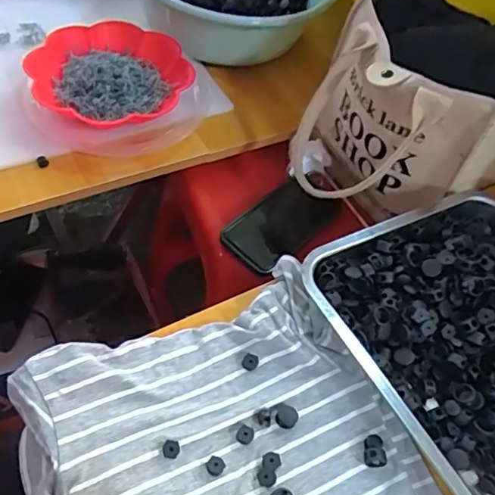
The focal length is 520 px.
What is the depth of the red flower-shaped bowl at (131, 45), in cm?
68.0
